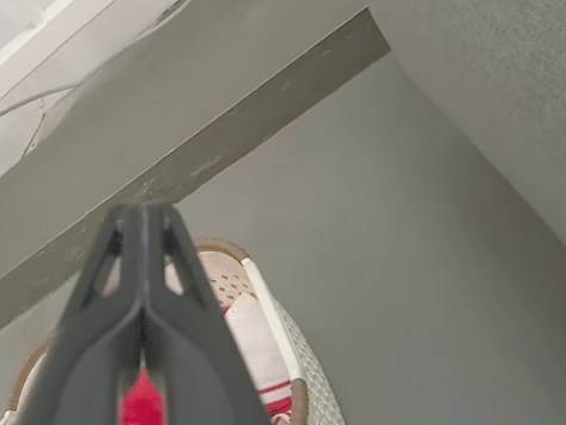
Q1. Which one is farther, camera-wise: the spot at pixel (487,222) or the spot at pixel (8,311)?
A1. The spot at pixel (8,311).

Q2. Which one is farther, camera-wise: the spot at pixel (470,304) or the spot at pixel (320,19)?
A2. The spot at pixel (320,19).

Q3. Which one is farther, camera-wise: the spot at pixel (344,338) or the spot at pixel (523,144)?
A3. The spot at pixel (344,338).

Q4. Give me the range from the camera to the spot at pixel (17,78).
A4. 70.9 cm.

Q5. How far is the spot at pixel (344,338) from the spot at pixel (8,311)?
A5. 49.5 cm.

